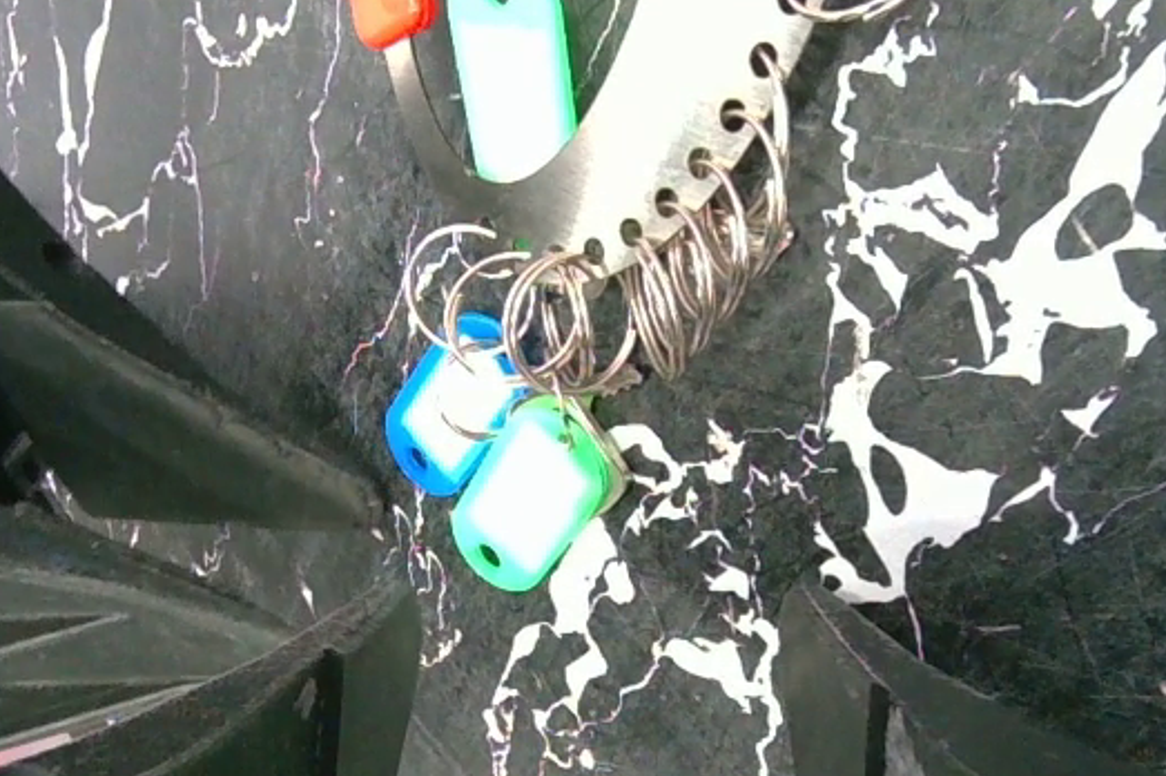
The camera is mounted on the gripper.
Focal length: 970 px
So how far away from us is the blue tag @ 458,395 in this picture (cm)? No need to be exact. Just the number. 18
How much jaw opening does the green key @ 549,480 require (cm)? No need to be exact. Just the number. 2
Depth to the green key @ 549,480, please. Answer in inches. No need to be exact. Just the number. 7
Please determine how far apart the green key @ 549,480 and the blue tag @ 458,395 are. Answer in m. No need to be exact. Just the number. 0.03
